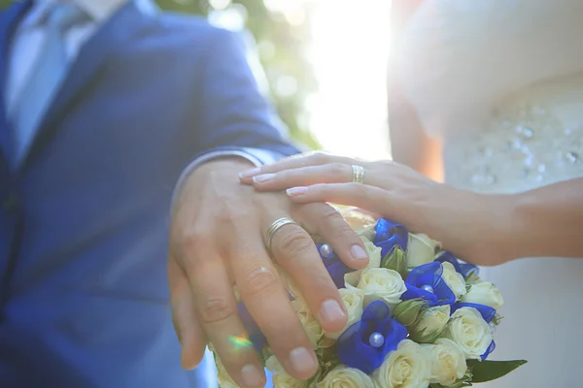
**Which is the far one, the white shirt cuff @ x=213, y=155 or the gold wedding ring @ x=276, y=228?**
the white shirt cuff

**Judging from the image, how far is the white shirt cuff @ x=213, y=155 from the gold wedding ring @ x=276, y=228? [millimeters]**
around 106 millimeters

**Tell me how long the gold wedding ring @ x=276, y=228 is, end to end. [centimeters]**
around 2 centimeters

